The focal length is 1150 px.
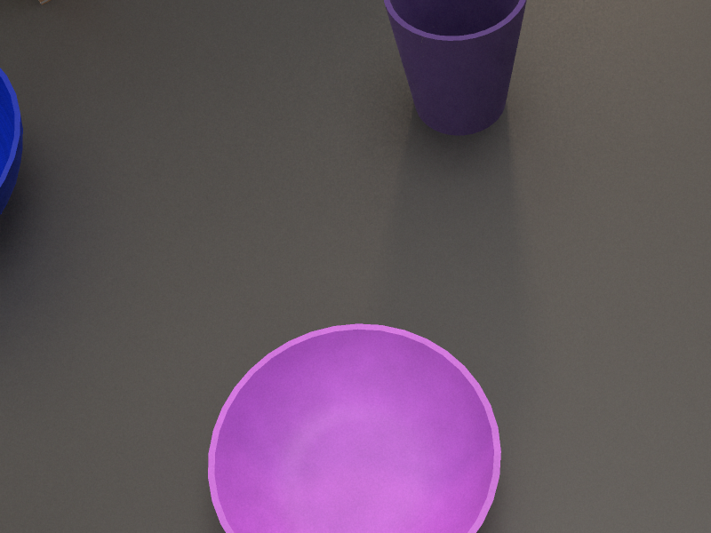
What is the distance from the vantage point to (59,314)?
604 mm

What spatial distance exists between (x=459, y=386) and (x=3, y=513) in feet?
0.736

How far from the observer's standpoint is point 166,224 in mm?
627

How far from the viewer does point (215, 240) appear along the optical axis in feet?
2.029

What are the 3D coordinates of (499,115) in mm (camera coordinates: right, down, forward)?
(80, -84, 641)

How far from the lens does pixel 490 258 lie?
59.4 cm

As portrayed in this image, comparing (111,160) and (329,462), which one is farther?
(111,160)

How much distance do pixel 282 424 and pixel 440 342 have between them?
8.9 cm

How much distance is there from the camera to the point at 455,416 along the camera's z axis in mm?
532

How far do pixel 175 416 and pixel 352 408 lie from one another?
0.088m

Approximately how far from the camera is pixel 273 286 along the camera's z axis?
0.599m

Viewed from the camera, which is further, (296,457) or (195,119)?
(195,119)

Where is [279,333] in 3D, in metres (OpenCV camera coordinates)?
(-0.038, 0.034, 0.584)

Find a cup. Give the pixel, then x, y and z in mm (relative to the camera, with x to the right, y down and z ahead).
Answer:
(457, 66), at (51, -100, 578)

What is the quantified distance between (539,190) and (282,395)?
0.590 feet

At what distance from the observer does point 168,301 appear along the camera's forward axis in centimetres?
60.1

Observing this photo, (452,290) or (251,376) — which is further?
(452,290)

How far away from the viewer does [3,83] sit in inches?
24.42

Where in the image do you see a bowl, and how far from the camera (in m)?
[355, 439], 0.544 m
